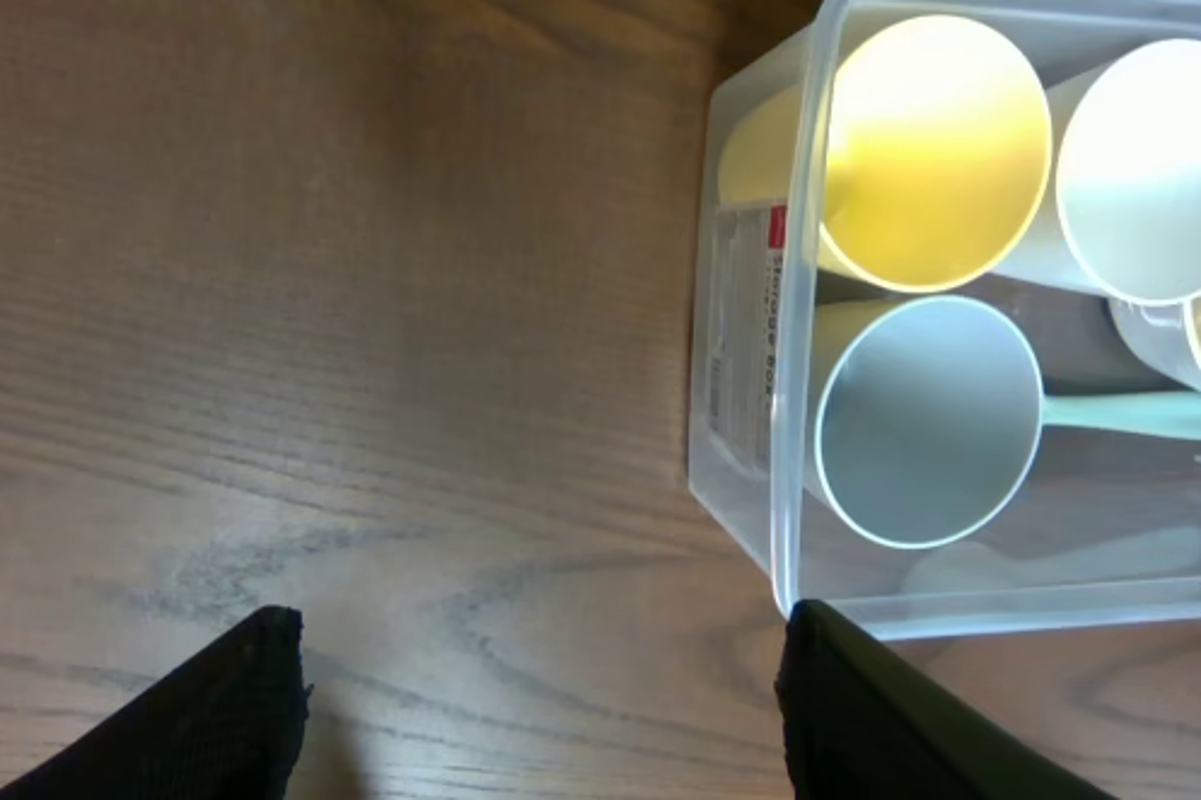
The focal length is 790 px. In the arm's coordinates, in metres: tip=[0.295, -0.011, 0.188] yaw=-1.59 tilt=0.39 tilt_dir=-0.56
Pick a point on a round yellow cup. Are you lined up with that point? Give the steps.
Round yellow cup: pixel (941, 119)
Going straight down, the gripper lands at: (412, 388)
Offset right in the image ≈ 0.165 m
Offset up in the image ≈ 0.093 m
Image right, in the arm's axes = (cos(yaw), sin(yaw)) = (cos(-1.59), sin(-1.59)) = (-0.019, -1.000)
Image up, in the arm's axes = (-sin(yaw), cos(yaw)) = (1.000, -0.019)
Move = offset right × image right + offset up × image up = 0.165 × (-0.019, -1.000) + 0.093 × (1.000, -0.019) = (0.090, -0.167) m
Goal = tip + move = (0.295, -0.011) + (0.090, -0.167) = (0.385, -0.178) m
Distance to move = √(0.090² + (-0.167)²) = 0.190 m
Lined up (within 0.02 m)? 0.190 ≥ 0.02, so no
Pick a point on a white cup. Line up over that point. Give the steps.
White cup: pixel (1151, 223)
Going straight down, the gripper lands at: (412, 388)
Offset right in the image ≈ 0.227 m
Offset up in the image ≈ 0.061 m
Image right, in the arm's axes = (cos(yaw), sin(yaw)) = (cos(-1.59), sin(-1.59)) = (-0.019, -1.000)
Image up, in the arm's axes = (-sin(yaw), cos(yaw)) = (1.000, -0.019)
Move = offset right × image right + offset up × image up = 0.227 × (-0.019, -1.000) + 0.061 × (1.000, -0.019) = (0.057, -0.228) m
Goal = tip + move = (0.295, -0.011) + (0.057, -0.228) = (0.352, -0.239) m
Distance to move = √(0.057² + (-0.228)²) = 0.235 m
Lined up to begin with (within 0.02 m)? 0.235 ≥ 0.02, so no
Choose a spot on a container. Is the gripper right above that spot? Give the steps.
Container: pixel (1144, 520)
Going straight down, the gripper lands at: (412, 388)
Offset right in the image ≈ 0.333 m
Offset up in the image ≈ -0.068 m
Image right, in the arm's axes = (cos(yaw), sin(yaw)) = (cos(-1.59), sin(-1.59)) = (-0.019, -1.000)
Image up, in the arm's axes = (-sin(yaw), cos(yaw)) = (1.000, -0.019)
Move = offset right × image right + offset up × image up = 0.333 × (-0.019, -1.000) + (-0.068) × (1.000, -0.019) = (-0.074, -0.332) m
Goal = tip + move = (0.295, -0.011) + (-0.074, -0.332) = (0.221, -0.343) m
Distance to move = √((-0.074)² + (-0.332)²) = 0.340 m
Lined up (within 0.02 m)? 0.340 ≥ 0.02, so no
